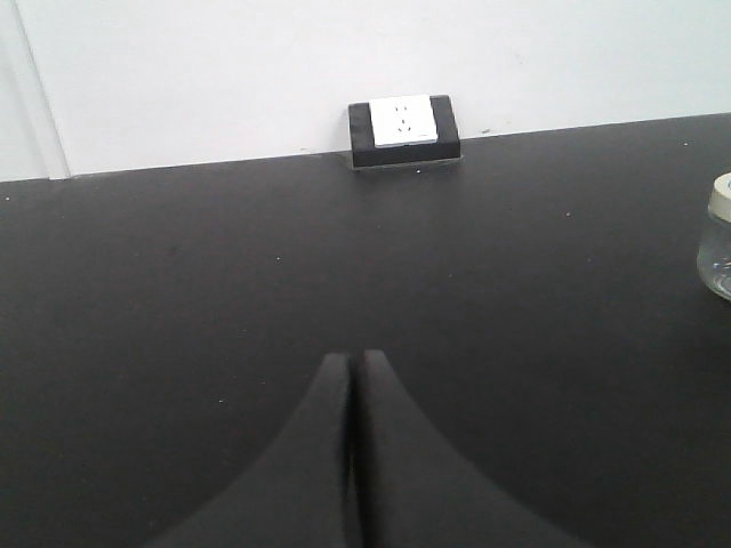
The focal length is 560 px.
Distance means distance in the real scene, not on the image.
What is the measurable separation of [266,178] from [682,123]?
599 mm

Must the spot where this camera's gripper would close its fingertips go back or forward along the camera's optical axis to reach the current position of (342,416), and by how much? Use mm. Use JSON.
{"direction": "back", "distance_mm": 30}

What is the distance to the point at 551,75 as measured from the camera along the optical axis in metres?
0.816

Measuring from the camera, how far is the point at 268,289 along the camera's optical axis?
48.1cm

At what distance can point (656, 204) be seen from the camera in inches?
22.43

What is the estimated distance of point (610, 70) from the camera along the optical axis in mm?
815

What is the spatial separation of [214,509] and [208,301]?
417mm

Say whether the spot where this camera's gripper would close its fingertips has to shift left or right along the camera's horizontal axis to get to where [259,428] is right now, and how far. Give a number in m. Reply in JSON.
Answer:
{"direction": "left", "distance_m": 0.054}

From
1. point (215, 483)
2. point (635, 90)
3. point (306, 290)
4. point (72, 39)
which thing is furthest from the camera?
point (635, 90)

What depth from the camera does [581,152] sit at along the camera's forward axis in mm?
741

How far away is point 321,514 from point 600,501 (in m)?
0.259

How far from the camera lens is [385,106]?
0.800m

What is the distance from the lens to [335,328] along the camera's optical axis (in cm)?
42.1

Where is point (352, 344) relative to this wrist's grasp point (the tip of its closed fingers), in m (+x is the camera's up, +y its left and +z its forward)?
(-0.038, 0.000, 0.280)

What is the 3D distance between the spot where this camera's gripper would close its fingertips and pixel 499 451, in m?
0.216

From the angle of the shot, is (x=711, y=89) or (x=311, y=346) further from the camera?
(x=711, y=89)

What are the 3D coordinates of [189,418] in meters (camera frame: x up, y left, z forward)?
(-0.103, 0.099, 0.343)

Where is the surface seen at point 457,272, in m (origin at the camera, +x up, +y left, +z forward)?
(-0.020, -0.091, 0.482)

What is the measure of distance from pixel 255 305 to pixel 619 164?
48.4cm

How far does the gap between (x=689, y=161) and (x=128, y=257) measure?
2.107 ft

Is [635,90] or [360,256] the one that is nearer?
[360,256]

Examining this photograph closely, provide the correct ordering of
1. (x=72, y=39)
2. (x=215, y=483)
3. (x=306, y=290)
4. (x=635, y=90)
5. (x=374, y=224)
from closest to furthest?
(x=215, y=483) < (x=306, y=290) < (x=374, y=224) < (x=72, y=39) < (x=635, y=90)

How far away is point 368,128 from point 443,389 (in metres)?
0.503

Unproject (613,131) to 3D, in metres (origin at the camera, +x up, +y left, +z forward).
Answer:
(0.168, -0.375, 0.810)

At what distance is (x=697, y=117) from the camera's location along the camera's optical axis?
2.764 ft

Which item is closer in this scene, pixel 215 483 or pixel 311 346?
pixel 215 483

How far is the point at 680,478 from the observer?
27.9 cm
